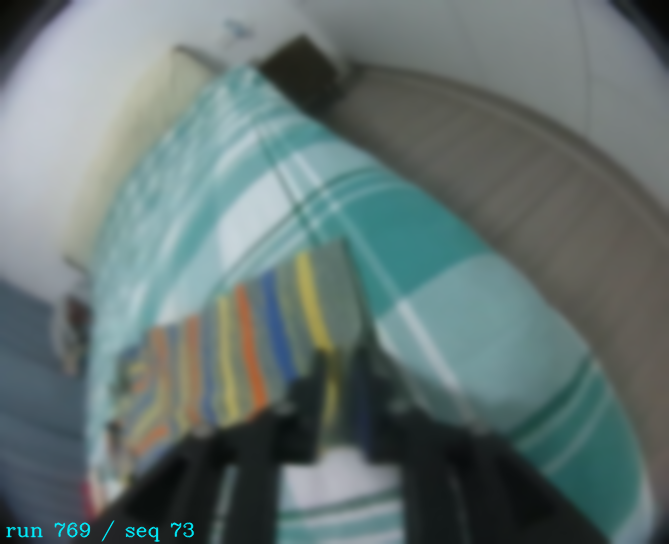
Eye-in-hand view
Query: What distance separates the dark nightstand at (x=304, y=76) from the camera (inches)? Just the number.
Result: 41.6
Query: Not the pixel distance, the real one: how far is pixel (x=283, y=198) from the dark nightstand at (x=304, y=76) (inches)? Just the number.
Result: 50.2
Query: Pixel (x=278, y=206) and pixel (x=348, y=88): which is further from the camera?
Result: pixel (x=348, y=88)
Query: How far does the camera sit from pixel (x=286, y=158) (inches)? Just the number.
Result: 8.9
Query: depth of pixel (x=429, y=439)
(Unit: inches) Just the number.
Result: 2.3
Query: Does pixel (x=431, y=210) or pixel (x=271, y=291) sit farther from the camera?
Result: pixel (x=271, y=291)
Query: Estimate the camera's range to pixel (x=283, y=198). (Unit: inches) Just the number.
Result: 7.7
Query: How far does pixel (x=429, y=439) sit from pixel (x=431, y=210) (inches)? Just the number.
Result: 4.8
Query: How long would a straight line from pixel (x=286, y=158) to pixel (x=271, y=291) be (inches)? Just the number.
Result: 5.2
